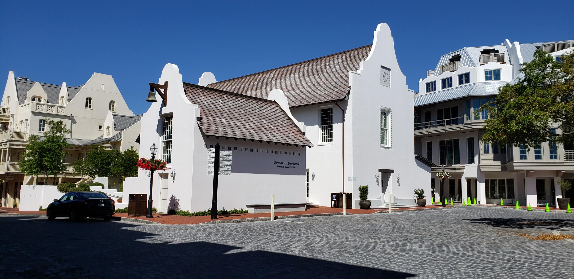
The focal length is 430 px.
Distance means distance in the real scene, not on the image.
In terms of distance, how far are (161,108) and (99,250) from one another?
45.9ft

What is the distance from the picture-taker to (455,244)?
480 inches

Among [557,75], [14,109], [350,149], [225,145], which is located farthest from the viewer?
[14,109]

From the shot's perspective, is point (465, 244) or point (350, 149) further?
point (350, 149)

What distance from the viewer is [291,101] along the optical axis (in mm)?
33125

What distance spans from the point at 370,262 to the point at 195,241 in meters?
5.16

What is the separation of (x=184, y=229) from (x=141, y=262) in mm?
6640

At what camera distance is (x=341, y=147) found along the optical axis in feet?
97.6

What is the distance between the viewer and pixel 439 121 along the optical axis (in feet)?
151

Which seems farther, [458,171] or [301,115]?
[458,171]

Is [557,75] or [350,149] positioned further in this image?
[350,149]

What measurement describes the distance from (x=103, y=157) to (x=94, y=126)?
657 inches

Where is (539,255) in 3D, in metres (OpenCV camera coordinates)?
(6.11, 2.82, 10.34)

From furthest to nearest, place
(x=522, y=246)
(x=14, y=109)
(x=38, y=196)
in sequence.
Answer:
(x=14, y=109), (x=38, y=196), (x=522, y=246)

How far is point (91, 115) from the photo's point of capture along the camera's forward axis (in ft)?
172

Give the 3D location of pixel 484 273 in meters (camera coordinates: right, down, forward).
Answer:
(3.77, 2.55, 8.14)

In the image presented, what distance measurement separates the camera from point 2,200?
50.0 meters

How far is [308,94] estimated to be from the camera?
107ft

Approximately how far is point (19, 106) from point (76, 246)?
47128 millimetres

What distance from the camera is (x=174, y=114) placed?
2206 centimetres

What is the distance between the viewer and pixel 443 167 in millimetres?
37688

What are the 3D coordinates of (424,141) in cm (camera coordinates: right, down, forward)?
(1507, 18, 4662)

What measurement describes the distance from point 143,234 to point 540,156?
3589 centimetres
